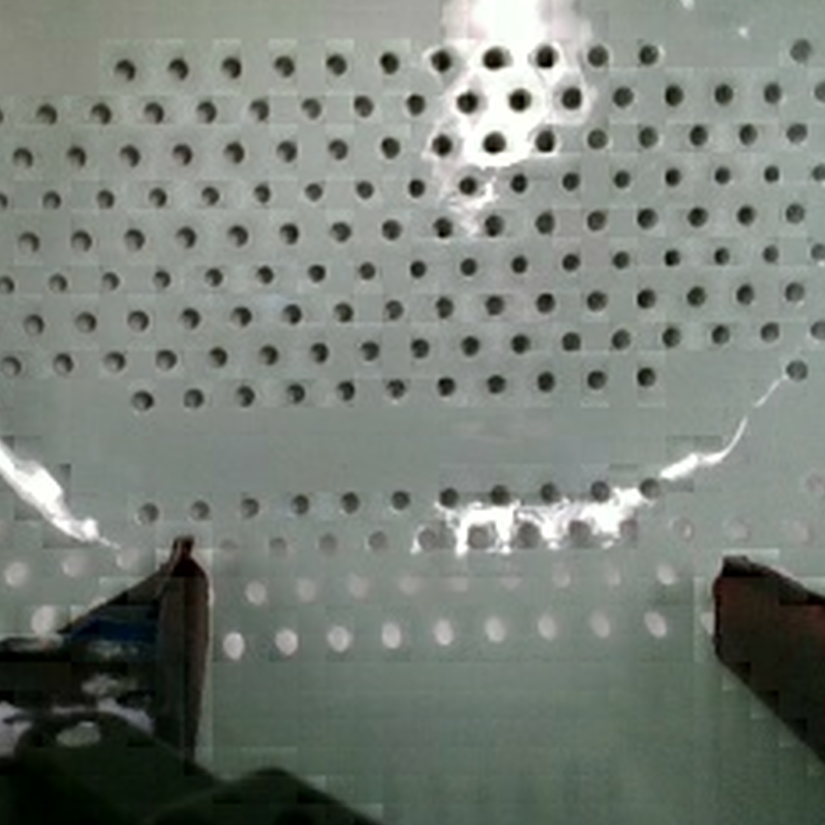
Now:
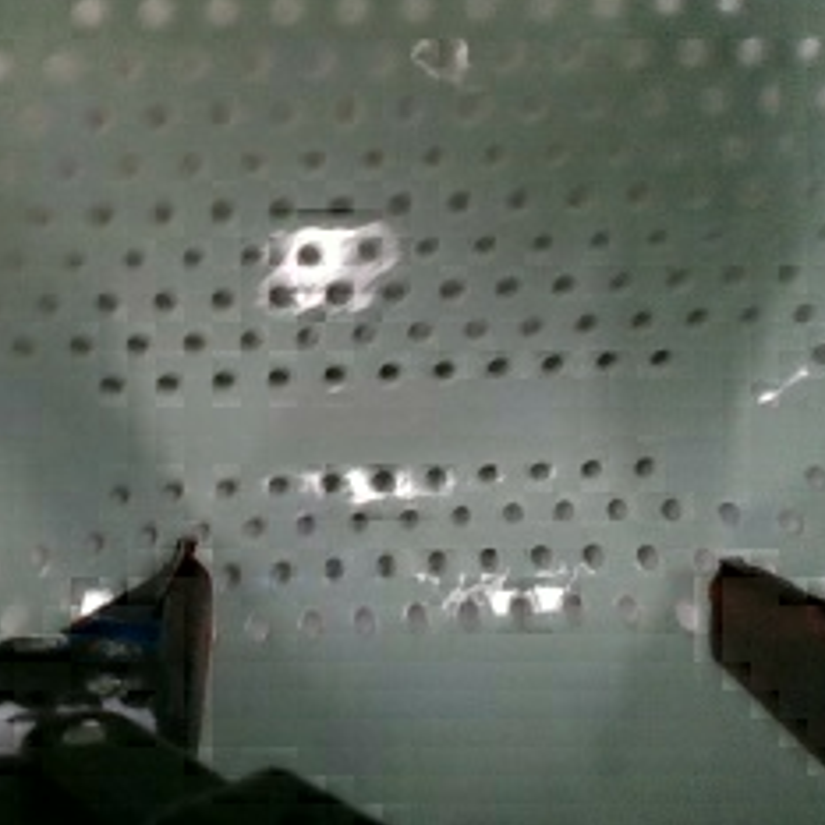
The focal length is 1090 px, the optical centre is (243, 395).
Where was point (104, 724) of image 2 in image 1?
on the gripper
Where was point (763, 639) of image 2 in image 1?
on the gripper
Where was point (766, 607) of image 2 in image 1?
on the gripper
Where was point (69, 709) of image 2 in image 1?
on the gripper
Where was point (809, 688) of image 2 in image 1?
on the gripper
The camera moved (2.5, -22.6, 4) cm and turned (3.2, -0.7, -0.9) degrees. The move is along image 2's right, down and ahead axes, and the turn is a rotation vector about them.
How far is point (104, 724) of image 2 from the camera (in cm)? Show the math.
In image 1: it moves with the camera, so can't triangulate
Depth ≈ 10.3 cm
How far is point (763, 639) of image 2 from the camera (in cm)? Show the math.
In image 1: it moves with the camera, so can't triangulate
Depth ≈ 15.4 cm
